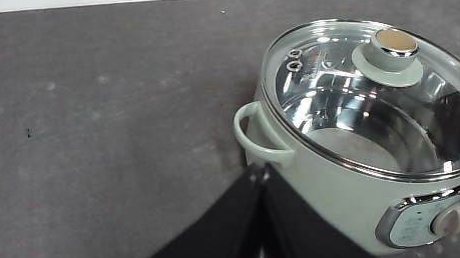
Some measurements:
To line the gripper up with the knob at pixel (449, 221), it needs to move 6.7in to the right.
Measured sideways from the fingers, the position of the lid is 6.8in to the right.
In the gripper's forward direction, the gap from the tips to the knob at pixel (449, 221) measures 8.9in.
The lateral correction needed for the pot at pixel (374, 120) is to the right.
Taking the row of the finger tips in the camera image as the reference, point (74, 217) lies below it.
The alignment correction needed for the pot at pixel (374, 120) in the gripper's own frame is 5.5in to the right and 6.4in down.
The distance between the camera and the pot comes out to 21.9in.
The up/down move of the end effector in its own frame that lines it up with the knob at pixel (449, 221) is 7.3in down.
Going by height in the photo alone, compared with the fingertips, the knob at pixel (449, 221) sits lower.
